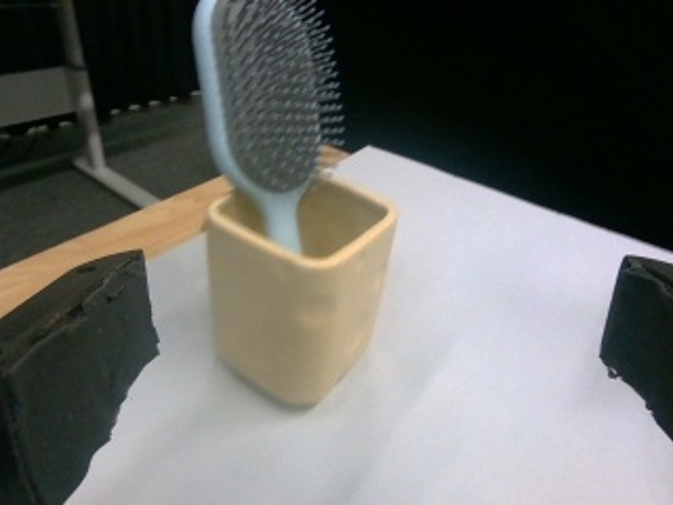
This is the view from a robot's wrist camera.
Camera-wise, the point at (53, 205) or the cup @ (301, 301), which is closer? The cup @ (301, 301)
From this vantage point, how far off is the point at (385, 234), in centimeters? Approximately 24.0 centimeters
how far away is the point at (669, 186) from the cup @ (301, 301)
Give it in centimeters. Approximately 66.5 centimeters
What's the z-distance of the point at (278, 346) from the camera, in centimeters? Approximately 24.0 centimeters
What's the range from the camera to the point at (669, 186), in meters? Approximately 0.648 meters
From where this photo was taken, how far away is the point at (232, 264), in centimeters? Approximately 22.8 centimeters
